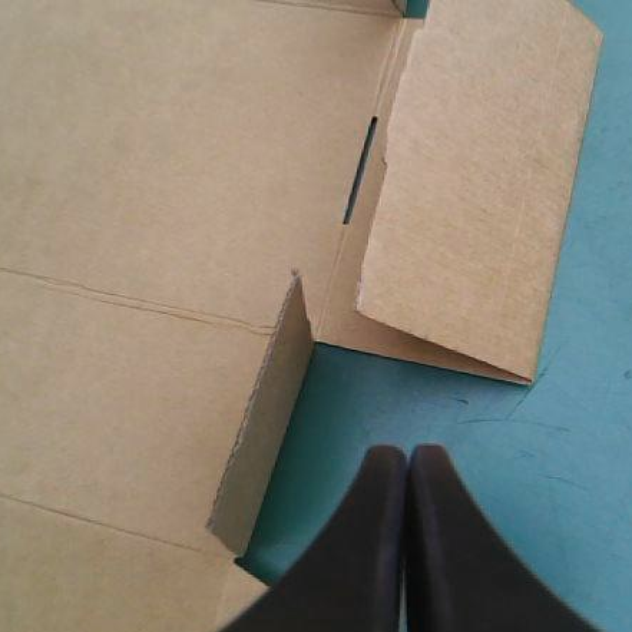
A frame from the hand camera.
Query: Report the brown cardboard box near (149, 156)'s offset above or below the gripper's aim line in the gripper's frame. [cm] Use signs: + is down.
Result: -1.7
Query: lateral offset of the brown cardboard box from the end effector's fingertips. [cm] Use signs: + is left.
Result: 13.2
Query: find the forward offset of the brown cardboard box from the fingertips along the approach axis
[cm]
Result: 27.3
